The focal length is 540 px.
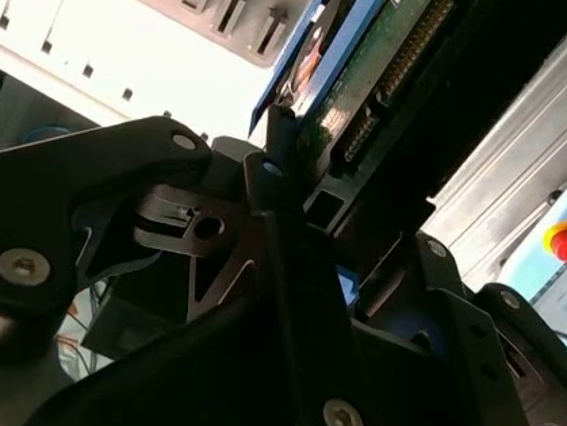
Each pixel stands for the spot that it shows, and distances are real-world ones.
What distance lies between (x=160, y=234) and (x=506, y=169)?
0.468m

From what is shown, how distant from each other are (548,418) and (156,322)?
1.208m

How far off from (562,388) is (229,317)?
0.067 metres

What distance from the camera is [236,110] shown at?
1.615 feet

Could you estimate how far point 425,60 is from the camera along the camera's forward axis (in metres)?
0.111

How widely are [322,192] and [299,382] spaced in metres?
0.062

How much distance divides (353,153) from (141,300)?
1.156 metres

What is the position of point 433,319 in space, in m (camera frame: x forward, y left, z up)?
(0.103, -0.029, -0.020)

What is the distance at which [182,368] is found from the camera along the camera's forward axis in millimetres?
72

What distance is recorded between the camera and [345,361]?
7.8cm

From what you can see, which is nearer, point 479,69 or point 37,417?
point 37,417

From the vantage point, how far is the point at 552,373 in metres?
0.106

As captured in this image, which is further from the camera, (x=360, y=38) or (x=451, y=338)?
(x=360, y=38)

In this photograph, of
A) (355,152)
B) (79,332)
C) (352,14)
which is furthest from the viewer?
(79,332)

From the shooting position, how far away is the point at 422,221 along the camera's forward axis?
12.7cm

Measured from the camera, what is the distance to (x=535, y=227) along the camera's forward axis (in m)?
0.501

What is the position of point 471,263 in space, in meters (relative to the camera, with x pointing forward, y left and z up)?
(0.572, -0.201, -0.053)

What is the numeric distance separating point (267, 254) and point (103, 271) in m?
0.035

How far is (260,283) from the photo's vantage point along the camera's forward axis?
9.1 cm

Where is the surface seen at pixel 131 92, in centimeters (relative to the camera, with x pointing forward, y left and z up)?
(49.3, 14.0, 11.2)

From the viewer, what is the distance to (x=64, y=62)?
477 mm

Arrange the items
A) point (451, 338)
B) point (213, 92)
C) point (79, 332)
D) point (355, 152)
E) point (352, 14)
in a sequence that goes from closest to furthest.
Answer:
point (451, 338) → point (355, 152) → point (352, 14) → point (213, 92) → point (79, 332)

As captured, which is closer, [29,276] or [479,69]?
[29,276]
